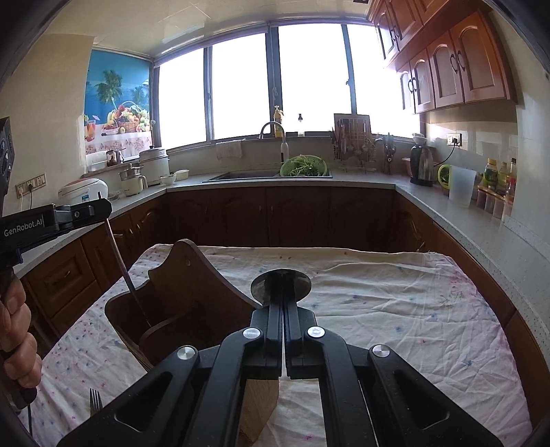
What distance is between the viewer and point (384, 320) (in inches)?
11.00

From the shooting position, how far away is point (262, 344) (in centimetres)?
7.5

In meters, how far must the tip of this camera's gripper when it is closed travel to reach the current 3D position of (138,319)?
0.151

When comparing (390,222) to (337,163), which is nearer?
(390,222)

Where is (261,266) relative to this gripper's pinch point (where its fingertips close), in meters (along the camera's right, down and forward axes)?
(-0.038, 0.026, 0.303)

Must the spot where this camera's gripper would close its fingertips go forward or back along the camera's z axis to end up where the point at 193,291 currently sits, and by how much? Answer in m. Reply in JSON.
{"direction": "forward", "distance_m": 0.022}

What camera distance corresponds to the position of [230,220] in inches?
50.45

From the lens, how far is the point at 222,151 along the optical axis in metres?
1.645

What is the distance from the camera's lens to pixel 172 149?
1827 mm

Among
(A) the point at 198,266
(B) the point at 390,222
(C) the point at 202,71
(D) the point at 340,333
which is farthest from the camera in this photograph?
(C) the point at 202,71

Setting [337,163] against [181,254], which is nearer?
[181,254]

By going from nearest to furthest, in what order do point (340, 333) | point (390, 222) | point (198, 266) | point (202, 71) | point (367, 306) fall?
point (198, 266) → point (340, 333) → point (367, 306) → point (390, 222) → point (202, 71)

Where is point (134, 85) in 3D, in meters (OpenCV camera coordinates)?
(-1.455, -1.510, 1.324)

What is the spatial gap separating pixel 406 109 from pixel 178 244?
176.0 cm

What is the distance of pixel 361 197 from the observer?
106.2cm

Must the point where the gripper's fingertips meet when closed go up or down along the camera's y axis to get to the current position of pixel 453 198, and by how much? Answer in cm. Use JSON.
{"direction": "up", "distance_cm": 19.3}

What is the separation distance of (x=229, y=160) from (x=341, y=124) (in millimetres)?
948

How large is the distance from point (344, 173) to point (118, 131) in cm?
195.9

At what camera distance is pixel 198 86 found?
1606mm

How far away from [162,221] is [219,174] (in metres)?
0.596

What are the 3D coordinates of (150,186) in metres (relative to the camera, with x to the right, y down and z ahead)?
(-1.038, -0.401, 1.448)

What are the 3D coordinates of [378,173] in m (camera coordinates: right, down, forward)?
(0.667, -0.420, 1.279)

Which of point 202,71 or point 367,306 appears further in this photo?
point 202,71

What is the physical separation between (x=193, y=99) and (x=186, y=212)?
1278 mm

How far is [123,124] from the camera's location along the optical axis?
1.362 m

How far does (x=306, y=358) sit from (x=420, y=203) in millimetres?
845

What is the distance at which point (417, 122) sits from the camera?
1.355 meters
